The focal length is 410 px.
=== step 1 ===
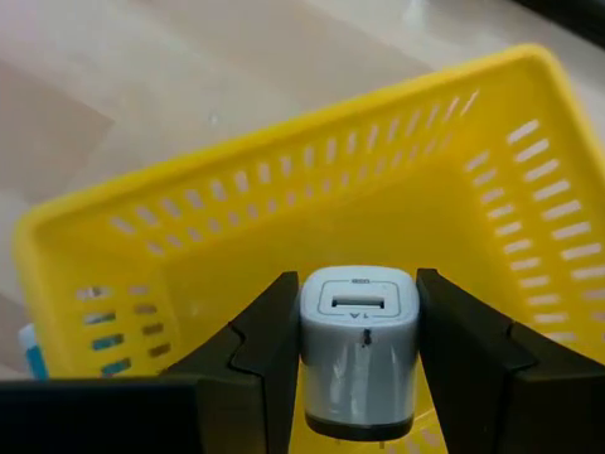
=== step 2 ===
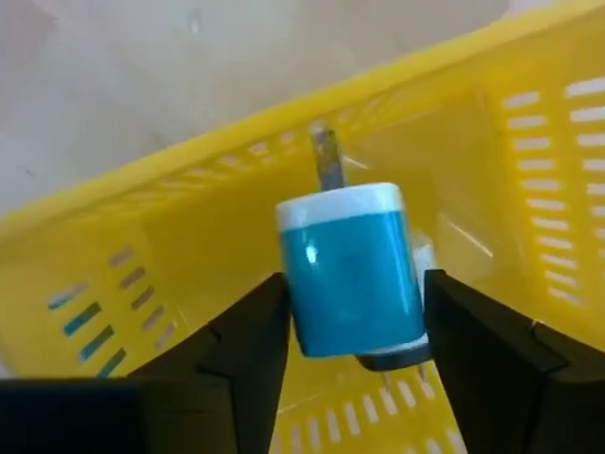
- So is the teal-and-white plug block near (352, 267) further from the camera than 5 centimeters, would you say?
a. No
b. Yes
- b
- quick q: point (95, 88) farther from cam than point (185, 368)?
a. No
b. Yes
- b
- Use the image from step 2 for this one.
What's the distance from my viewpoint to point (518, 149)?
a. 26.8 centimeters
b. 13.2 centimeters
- b
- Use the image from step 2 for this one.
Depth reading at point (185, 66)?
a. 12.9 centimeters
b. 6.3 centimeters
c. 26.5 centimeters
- a
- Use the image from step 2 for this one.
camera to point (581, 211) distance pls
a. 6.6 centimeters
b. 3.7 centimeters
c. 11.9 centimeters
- c
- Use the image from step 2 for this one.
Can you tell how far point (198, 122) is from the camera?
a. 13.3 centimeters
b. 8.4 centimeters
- a
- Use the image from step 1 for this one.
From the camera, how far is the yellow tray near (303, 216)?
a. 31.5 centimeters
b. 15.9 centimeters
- b
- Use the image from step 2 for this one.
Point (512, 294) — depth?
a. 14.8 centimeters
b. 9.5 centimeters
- a
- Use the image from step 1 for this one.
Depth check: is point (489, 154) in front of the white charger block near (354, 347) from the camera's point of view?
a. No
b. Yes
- a
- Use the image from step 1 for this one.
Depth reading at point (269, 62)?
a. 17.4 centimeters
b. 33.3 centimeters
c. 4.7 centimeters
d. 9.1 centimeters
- a
